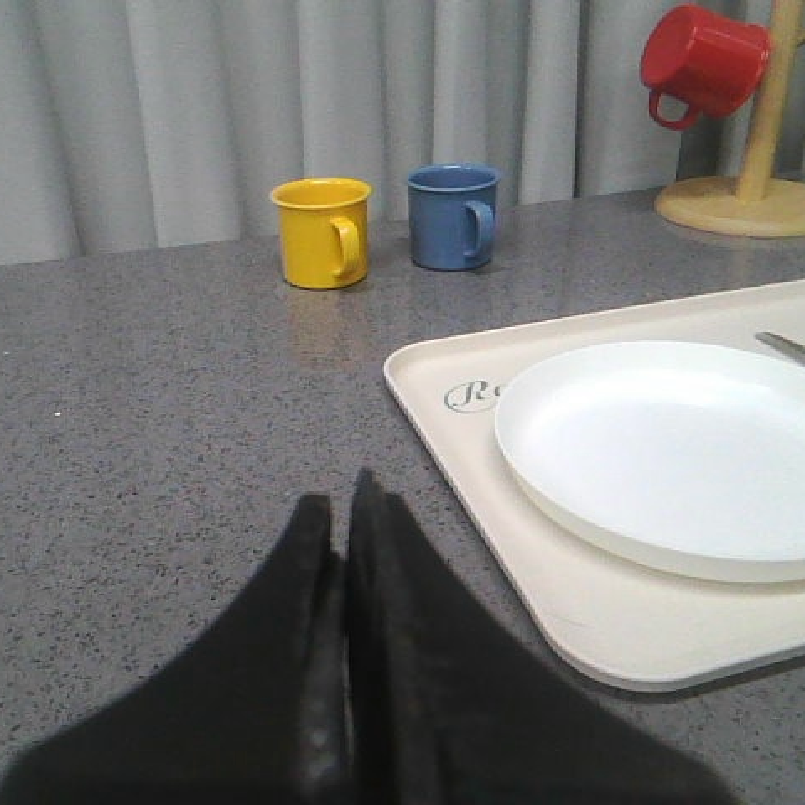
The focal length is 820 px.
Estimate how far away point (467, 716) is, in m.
0.066
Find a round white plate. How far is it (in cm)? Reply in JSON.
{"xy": [698, 460], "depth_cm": 40.2}
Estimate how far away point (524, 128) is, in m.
0.784
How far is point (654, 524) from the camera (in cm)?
36.0
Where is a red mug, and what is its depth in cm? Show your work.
Location: (706, 59)
Edges: (643, 53), (753, 89)
Span in the image = sqrt((753 - 643)**2 + (89 - 53)**2) = 116 px
Actual span ~ 9.3 cm
Distance = focal length * actual span / span in the image = 820 * 9.3 / 116 = 65.7 cm
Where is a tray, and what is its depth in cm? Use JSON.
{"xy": [634, 628], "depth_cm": 31.0}
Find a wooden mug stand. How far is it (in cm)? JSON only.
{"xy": [753, 205], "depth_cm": 72.8}
